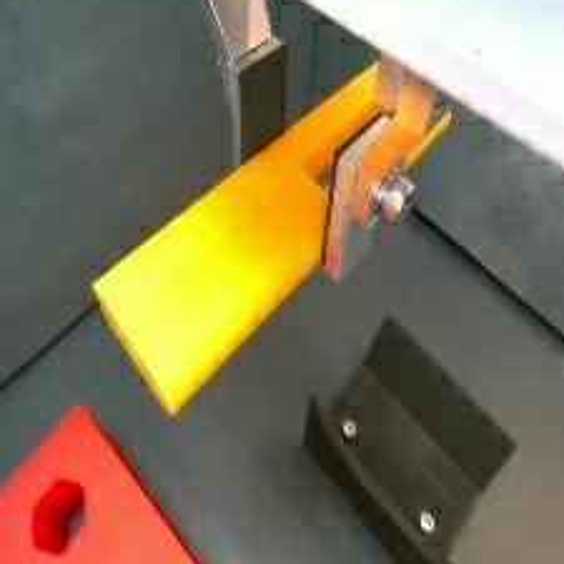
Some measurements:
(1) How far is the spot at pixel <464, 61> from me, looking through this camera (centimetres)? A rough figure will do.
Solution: 7 cm.
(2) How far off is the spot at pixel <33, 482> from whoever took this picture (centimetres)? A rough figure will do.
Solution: 26 cm.
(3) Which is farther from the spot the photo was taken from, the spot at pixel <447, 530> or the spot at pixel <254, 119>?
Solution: The spot at pixel <447, 530>.
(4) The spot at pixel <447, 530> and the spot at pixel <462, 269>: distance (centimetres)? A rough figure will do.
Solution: 20 cm.
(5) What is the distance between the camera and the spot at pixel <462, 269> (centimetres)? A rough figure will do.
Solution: 41 cm.
